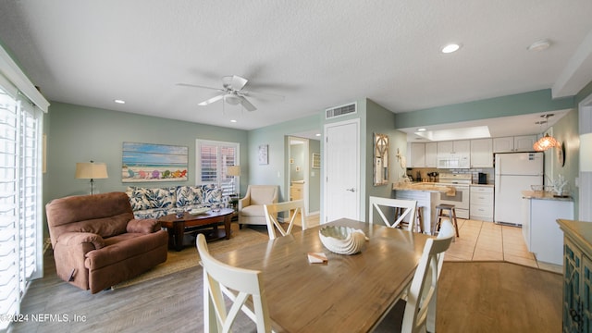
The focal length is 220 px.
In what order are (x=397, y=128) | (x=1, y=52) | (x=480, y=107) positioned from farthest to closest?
1. (x=397, y=128)
2. (x=480, y=107)
3. (x=1, y=52)

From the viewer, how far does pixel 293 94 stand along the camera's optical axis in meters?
3.28

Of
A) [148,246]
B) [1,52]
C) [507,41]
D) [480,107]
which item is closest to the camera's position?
[1,52]

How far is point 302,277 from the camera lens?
1086 mm

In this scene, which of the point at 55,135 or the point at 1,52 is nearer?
the point at 1,52

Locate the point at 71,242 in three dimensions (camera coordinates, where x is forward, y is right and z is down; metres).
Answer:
(2.31, -2.38, 0.81)

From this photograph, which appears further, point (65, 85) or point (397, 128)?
point (397, 128)

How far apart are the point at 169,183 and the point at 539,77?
20.8 ft

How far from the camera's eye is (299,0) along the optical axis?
144 centimetres

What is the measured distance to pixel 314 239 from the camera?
167 centimetres

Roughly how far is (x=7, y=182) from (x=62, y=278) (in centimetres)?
132

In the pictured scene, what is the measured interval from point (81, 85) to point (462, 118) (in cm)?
566

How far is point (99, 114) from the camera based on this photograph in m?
4.14

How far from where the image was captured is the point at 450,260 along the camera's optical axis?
3133 millimetres

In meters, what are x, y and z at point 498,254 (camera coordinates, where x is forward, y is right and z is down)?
(3.29, 3.05, 1.33)

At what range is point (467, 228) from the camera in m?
4.74

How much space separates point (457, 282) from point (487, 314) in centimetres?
57

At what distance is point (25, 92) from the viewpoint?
2.09 m

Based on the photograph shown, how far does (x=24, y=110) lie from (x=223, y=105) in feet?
7.50

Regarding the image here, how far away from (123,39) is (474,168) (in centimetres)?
749

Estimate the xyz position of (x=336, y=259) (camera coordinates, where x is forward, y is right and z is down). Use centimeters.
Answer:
(131, 24, 56)

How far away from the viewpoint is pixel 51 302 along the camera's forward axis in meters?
2.11

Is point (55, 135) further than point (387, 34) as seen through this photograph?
Yes
